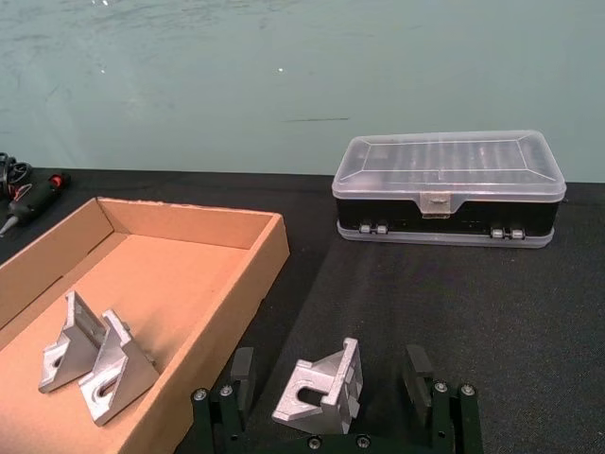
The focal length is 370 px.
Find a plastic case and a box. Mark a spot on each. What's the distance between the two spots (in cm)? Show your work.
Plastic case: pixel (444, 185), depth ~ 26.1 cm
Box: pixel (269, 249), depth ~ 26.9 cm
Gap in the image plane ~ 13.1 cm
Depth gap = 26.9 - 26.1 = 0.8 cm
Total distance = sqrt(gap in the image plane**2 + depth gap**2) = sqrt(13.1**2 + 0.8**2) = 13.1 cm
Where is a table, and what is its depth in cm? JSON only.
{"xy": [528, 312], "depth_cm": 22.5}
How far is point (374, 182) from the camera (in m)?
0.28
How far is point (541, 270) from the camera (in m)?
0.25
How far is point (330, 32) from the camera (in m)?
0.57
